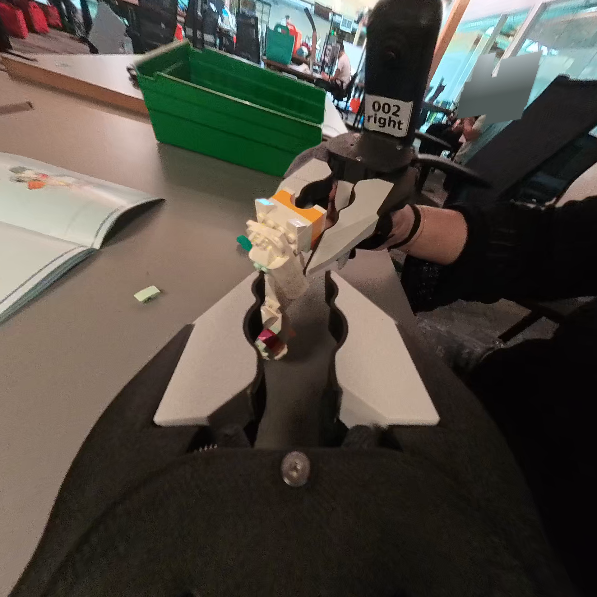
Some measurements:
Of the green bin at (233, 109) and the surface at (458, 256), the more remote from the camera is the green bin at (233, 109).
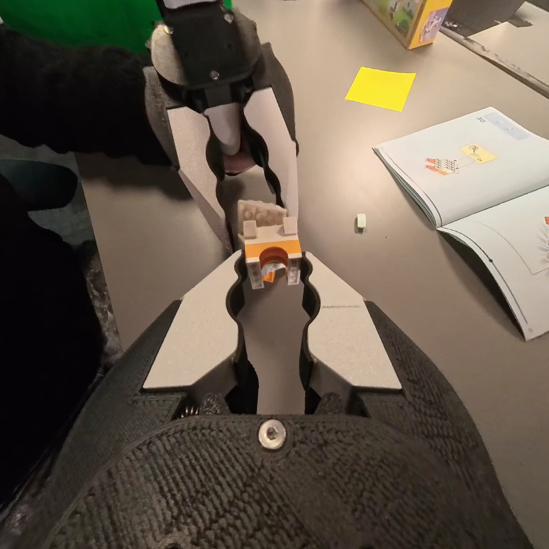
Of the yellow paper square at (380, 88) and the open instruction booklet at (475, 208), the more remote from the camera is the yellow paper square.
